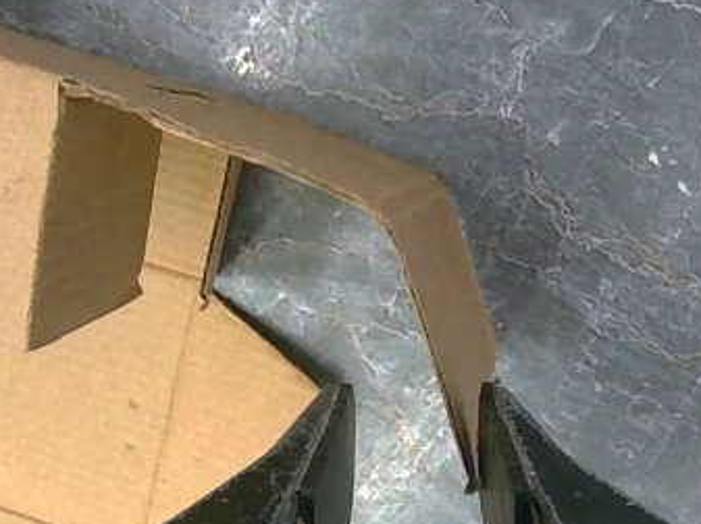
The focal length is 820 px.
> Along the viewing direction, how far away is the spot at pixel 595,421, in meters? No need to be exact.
Around 0.21 m
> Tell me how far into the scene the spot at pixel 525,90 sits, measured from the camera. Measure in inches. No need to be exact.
Around 8 in
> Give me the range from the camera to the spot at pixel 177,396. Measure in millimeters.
Around 237 mm
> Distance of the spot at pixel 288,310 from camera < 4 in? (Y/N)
N
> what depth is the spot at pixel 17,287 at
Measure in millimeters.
Around 144 mm
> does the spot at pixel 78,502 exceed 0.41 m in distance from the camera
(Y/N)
N
